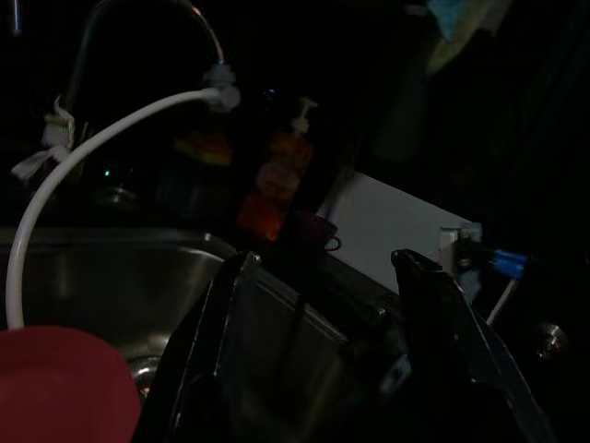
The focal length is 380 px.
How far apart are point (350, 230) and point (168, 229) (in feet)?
1.248

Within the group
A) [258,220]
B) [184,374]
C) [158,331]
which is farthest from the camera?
[258,220]

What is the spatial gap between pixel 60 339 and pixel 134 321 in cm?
22.0

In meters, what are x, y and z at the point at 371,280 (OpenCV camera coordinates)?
(0.152, 0.127, 0.762)

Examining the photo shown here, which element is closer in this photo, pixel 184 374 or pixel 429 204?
pixel 184 374

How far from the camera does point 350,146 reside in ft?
2.877

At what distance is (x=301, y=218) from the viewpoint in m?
0.731

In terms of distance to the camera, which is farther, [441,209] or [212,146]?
[441,209]

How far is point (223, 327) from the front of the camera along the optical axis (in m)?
0.072

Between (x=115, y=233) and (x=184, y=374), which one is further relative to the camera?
(x=115, y=233)

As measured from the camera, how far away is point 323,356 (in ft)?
1.745

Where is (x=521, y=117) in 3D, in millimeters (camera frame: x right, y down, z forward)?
(405, -179, 678)

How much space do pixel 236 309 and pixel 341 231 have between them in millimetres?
742

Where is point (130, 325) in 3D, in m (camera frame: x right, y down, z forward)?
(-0.239, 0.156, 0.541)

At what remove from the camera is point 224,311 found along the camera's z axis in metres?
0.076

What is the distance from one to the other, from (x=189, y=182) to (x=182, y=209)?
4.8 cm

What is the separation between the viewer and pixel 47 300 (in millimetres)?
436

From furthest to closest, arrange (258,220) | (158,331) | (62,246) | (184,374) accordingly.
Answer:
(258,220)
(158,331)
(62,246)
(184,374)

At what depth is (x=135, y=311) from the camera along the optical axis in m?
0.542

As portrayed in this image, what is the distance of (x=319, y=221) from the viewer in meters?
0.791

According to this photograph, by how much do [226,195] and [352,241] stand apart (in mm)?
284

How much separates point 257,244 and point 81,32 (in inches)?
16.37

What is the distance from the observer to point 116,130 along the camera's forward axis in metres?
0.393
